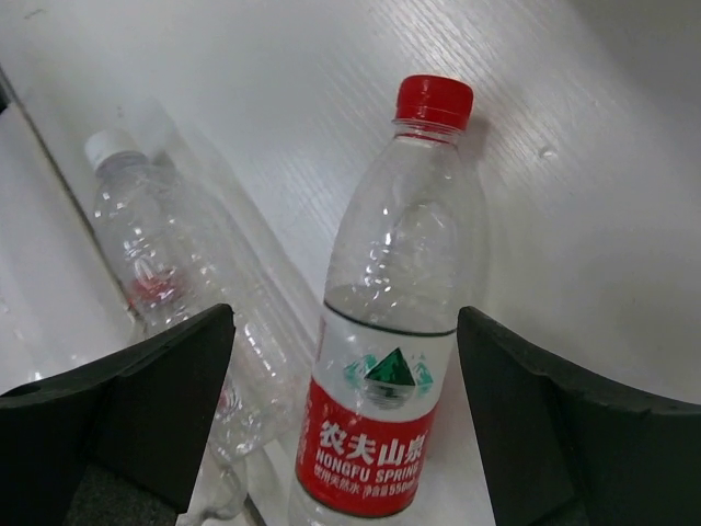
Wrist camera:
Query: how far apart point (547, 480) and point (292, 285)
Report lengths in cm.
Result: 19.9 cm
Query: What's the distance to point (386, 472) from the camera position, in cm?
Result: 18.2 cm
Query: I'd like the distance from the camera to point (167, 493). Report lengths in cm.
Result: 10.0 cm
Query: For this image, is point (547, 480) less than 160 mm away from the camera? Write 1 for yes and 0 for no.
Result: 1
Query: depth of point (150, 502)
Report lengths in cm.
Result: 9.2 cm
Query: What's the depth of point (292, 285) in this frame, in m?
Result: 0.260 m
